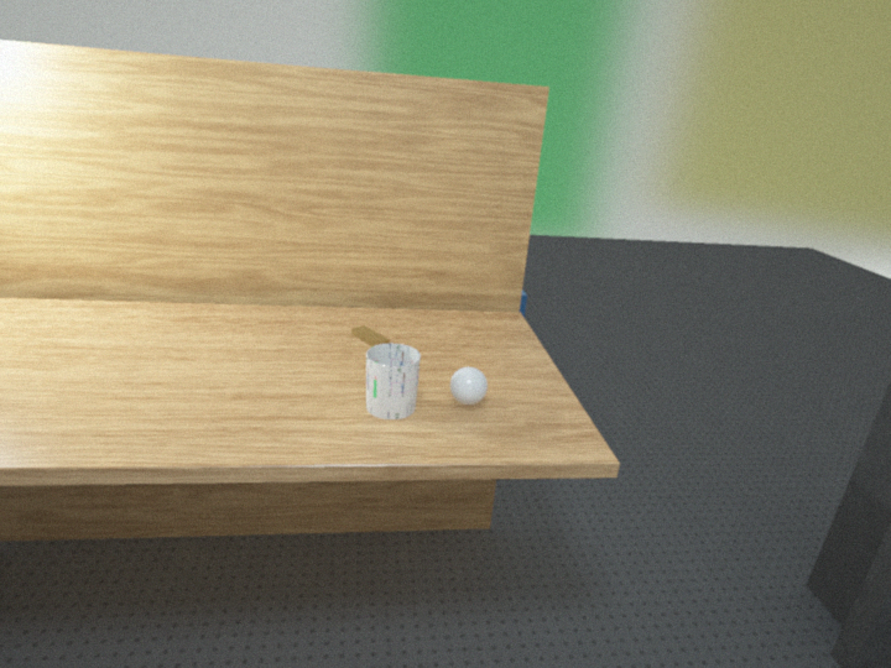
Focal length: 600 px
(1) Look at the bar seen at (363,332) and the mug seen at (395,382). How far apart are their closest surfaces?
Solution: roughly 153 mm
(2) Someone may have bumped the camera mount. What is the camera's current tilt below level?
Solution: roughly 23°
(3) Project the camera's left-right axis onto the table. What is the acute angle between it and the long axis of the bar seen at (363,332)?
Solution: roughly 48°
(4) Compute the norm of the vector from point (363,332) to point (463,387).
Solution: roughly 349 mm
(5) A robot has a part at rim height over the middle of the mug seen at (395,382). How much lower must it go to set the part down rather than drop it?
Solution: roughly 98 mm
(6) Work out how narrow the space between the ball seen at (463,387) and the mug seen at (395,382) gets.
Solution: roughly 61 mm
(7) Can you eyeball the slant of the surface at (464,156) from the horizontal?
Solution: roughly 90°
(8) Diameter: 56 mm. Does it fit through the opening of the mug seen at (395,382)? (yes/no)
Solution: yes
